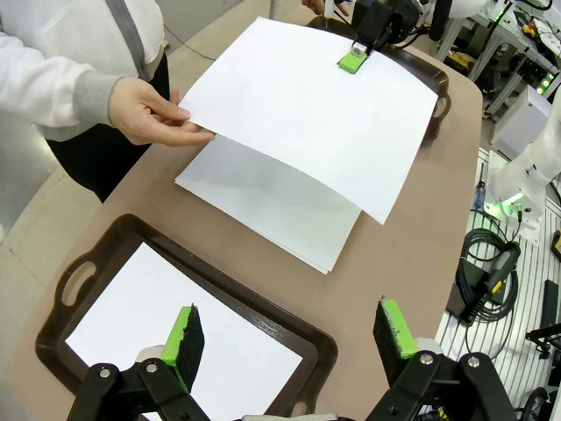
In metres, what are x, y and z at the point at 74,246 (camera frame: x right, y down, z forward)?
(-0.342, 0.057, 0.451)

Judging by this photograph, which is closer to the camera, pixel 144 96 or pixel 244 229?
pixel 144 96

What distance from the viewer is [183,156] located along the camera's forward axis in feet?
1.78

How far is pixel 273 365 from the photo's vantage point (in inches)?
16.19

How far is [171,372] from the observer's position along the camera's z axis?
0.10m

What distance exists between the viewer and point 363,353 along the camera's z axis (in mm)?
433

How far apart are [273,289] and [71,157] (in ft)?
1.72

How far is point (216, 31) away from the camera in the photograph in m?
2.09

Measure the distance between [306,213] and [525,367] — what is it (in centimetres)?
72.7

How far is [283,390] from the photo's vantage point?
396 millimetres

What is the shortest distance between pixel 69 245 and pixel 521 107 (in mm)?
2733

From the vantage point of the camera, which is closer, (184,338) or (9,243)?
(184,338)

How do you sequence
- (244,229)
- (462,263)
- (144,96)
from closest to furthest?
1. (144,96)
2. (244,229)
3. (462,263)

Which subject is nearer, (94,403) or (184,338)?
(94,403)

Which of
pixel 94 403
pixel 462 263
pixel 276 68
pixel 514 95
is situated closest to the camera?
pixel 94 403

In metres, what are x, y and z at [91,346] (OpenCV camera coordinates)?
(-0.281, 0.202, 0.385)

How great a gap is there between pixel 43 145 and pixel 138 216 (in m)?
1.64

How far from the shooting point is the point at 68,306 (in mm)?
401

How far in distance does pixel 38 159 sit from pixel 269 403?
187.7 cm

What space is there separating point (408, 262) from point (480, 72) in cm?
204.5

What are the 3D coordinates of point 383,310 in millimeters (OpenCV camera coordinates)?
(46, 44, 131)

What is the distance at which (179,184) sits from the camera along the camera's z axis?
1.694ft

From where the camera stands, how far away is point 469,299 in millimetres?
615
